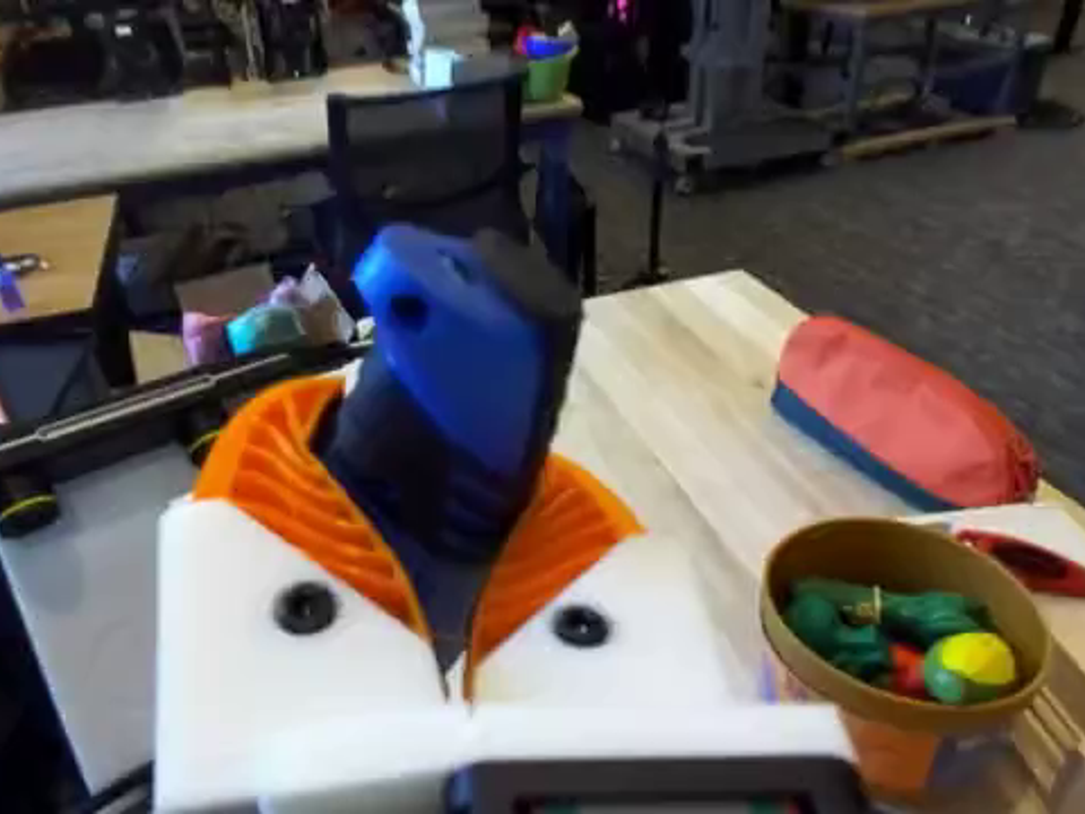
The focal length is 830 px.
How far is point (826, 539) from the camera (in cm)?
50.1
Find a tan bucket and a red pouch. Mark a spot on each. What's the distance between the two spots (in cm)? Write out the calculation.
Tan bucket: at (900, 645), depth ≈ 46.5 cm
Red pouch: at (900, 419), depth ≈ 65.1 cm
Offset in the image plane ≈ 15.9 cm
Depth offset = 65.1 - 46.5 = 18.6 cm
Straight-line distance = sqrt(offset in the image plane^2 + depth offset^2) = sqrt(15.9^2 + 18.6^2) = 24.5 cm
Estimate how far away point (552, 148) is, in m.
2.626
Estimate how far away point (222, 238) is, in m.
3.172
